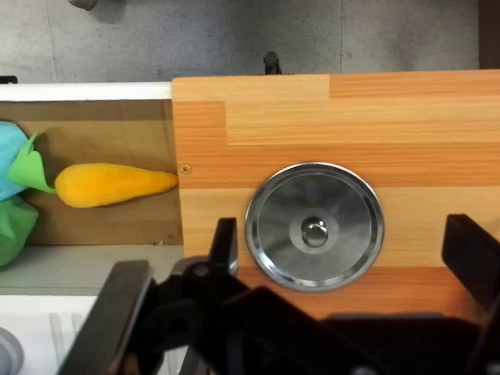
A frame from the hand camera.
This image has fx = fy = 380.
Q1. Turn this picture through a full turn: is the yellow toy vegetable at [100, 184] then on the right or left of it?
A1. left

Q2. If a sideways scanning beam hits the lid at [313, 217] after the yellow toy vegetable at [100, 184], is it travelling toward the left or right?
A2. right

